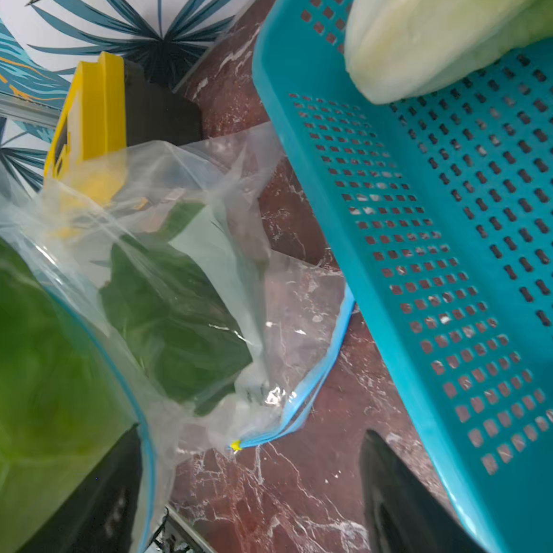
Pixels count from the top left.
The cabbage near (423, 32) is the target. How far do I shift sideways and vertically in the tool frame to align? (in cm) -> right: 10.3 cm, then up: 11.8 cm
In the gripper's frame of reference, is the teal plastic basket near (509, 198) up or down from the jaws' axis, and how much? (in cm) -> up: 2.9 cm
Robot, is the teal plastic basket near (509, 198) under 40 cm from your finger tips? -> yes
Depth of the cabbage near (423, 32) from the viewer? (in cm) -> approximately 18.9 cm
